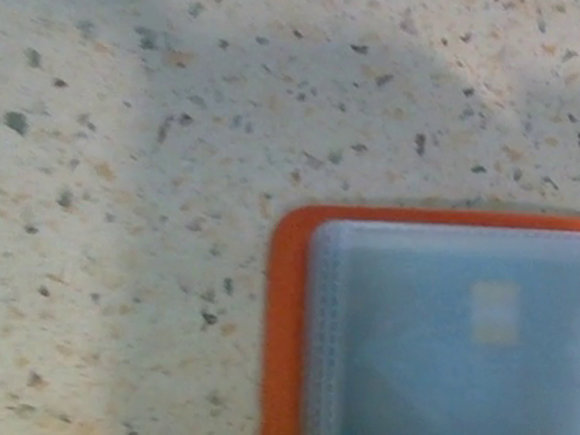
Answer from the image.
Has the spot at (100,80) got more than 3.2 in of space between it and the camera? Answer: Yes
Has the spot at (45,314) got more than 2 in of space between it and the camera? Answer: Yes
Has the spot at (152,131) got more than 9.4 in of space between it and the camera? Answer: No
